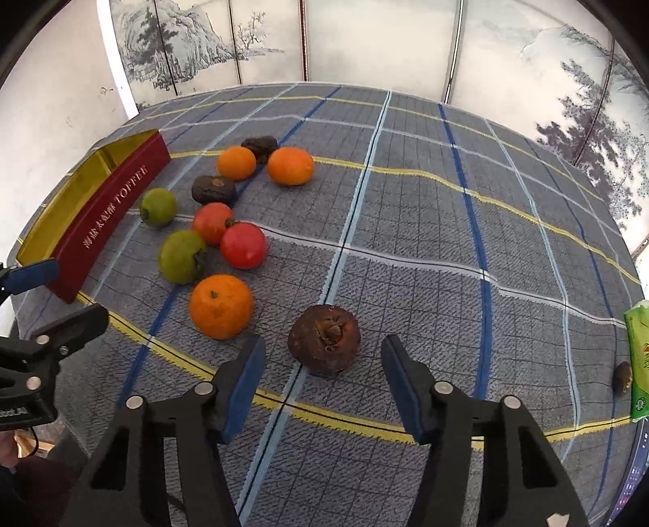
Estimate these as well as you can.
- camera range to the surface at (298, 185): 213 millimeters
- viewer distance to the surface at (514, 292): 148 millimeters
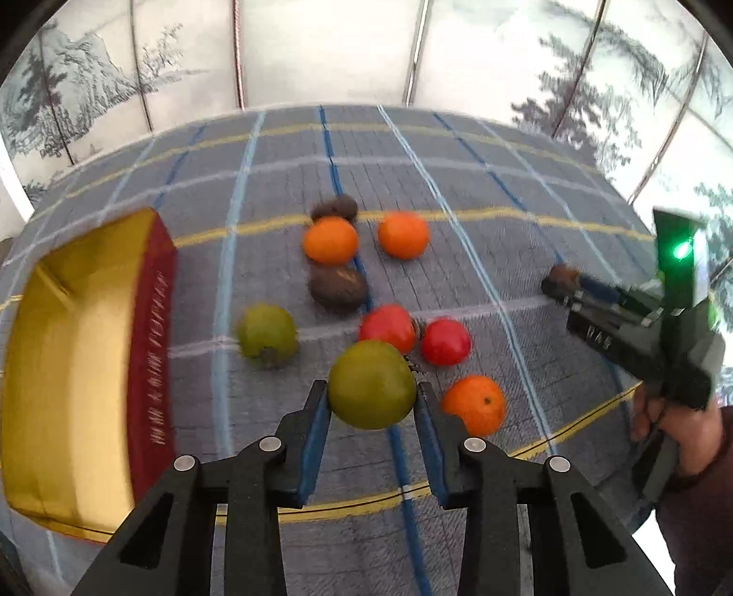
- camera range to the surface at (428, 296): 210 millimeters
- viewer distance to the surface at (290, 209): 252 millimeters
